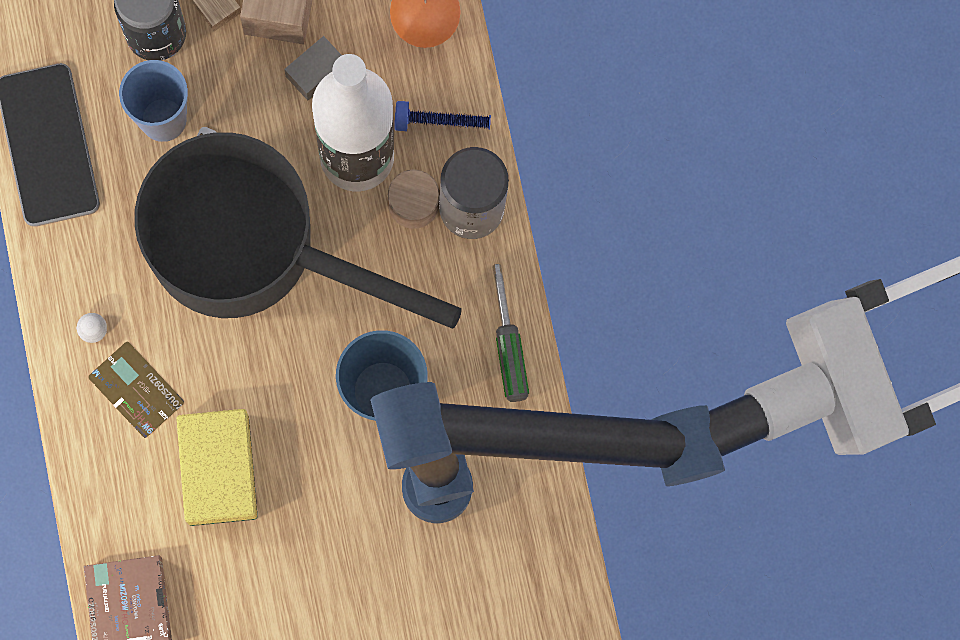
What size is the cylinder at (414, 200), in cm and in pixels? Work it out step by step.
True size ~ 5.8 cm
Edges: (414, 170), (414, 228)
Size in pixels = 228 - 170 = 58 px
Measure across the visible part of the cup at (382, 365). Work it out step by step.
True size ~ 8.7 cm
Edges: (342, 397), (412, 343)
Size in pixels = sqrt((412 - 342)**2 + (397 - 343)**2) = 88 px
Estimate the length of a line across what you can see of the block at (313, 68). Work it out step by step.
True size ~ 5.6 cm
Edges: (295, 85), (335, 48)
Size in pixels = sqrt((335 - 295)**2 + (85 - 48)**2) = 54 px
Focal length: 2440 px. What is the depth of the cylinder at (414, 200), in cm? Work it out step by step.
Depth = focal length * true size / size in pixels = 2440 * 5.8 / 58 = 244.0 cm
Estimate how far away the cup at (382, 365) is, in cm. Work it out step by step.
Depth = focal length * true size / size in pixels = 2440 * 8.7 / 88 = 241.2 cm
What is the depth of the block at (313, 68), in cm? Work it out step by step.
Depth = focal length * true size / size in pixels = 2440 * 5.6 / 54 = 253.0 cm
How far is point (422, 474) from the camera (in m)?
2.13
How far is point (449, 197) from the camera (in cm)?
235.1
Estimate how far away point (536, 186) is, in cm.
340.3
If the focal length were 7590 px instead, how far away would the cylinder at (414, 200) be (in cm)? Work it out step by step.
Depth = focal length * true size / size in pixels = 7590 * 5.8 / 58 = 759.0 cm
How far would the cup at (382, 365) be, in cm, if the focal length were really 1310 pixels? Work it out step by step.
Depth = focal length * true size / size in pixels = 1310 * 8.7 / 88 = 129.5 cm
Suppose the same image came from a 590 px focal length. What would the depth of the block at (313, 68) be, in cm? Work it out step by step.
Depth = focal length * true size / size in pixels = 590 * 5.6 / 54 = 61.2 cm
